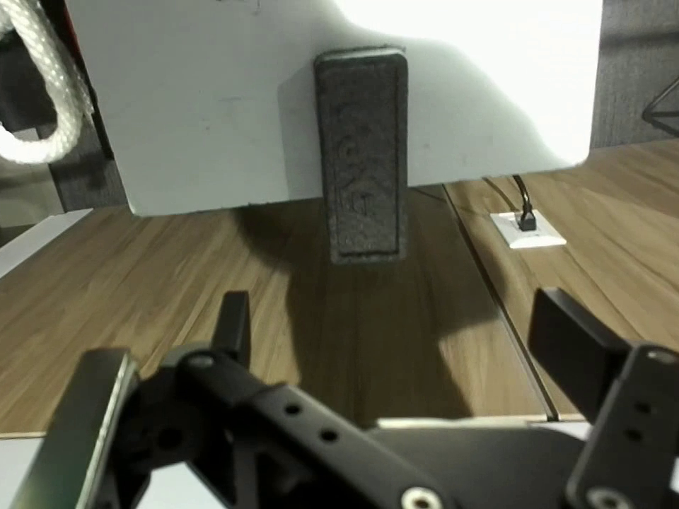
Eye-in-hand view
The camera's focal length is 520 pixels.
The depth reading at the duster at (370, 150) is 30.6 centimeters.
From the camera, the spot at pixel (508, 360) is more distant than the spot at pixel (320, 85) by 30.9 centimeters.
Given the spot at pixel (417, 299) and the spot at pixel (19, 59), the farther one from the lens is the spot at pixel (417, 299).
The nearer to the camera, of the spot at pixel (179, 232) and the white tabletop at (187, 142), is the white tabletop at (187, 142).
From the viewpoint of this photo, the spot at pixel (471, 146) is 32.3 centimeters away.
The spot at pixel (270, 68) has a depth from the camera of 30.8 centimeters.
